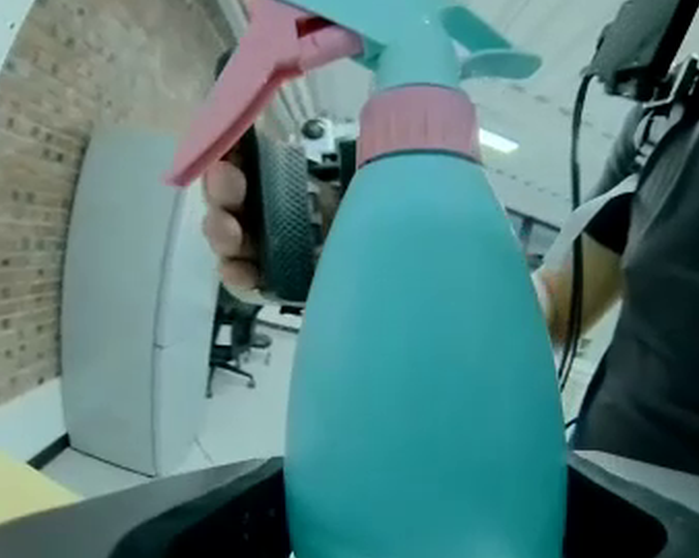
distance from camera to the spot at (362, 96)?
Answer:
The spot at (362, 96) sits about 3.25 metres away.
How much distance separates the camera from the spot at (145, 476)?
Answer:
The depth is 1.26 metres.
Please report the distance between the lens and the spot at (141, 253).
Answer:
Estimated at 1.18 metres.
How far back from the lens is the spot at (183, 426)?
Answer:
Approximately 1.49 metres.
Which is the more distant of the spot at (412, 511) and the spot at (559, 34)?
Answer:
The spot at (559, 34) lies farther out.
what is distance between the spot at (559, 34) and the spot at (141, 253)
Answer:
It's about 2.58 metres.
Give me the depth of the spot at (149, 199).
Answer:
Roughly 1.16 metres from the viewpoint.
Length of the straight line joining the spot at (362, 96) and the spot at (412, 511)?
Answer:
That's roughly 3.81 metres.
